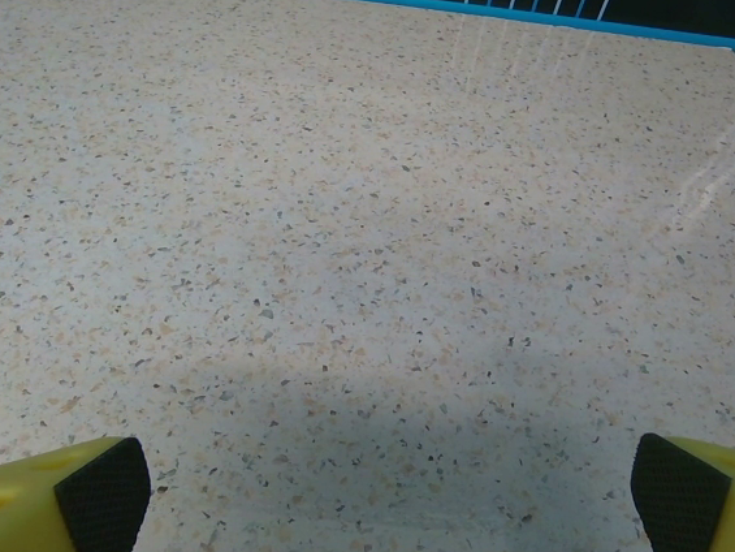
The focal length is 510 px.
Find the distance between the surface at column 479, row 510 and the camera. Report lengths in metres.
0.156 m
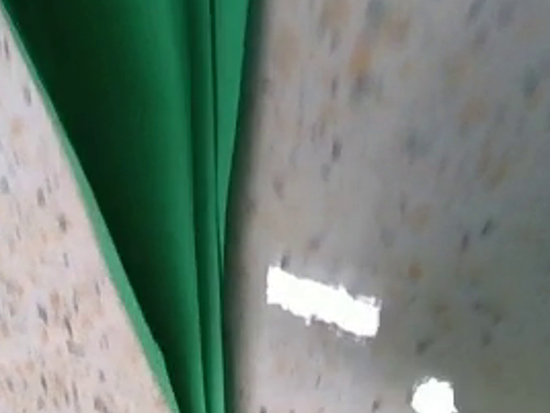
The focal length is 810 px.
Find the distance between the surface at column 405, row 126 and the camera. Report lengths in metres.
0.102 m
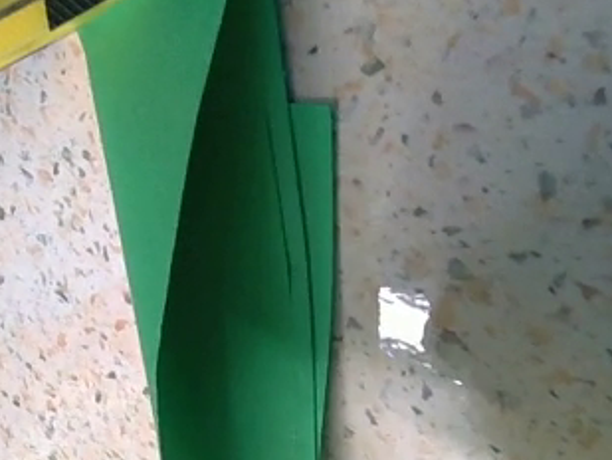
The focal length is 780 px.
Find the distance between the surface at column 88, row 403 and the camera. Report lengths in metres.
0.159 m
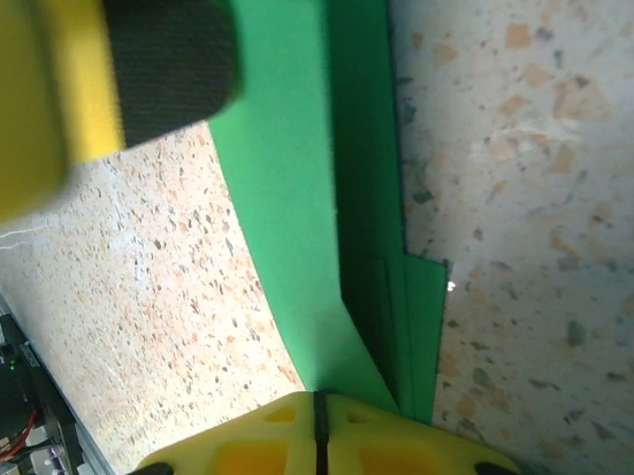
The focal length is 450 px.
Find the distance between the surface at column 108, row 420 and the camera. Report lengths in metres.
0.251 m
